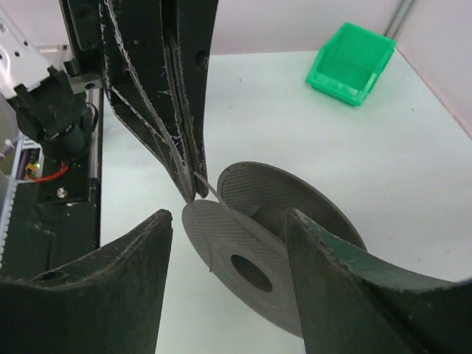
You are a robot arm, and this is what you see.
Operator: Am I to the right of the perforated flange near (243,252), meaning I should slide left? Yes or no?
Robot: No
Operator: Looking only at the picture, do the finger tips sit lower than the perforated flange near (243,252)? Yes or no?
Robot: No
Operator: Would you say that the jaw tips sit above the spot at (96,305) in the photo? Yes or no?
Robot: Yes
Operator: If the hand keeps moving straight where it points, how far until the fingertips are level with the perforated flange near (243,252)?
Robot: 4.9cm
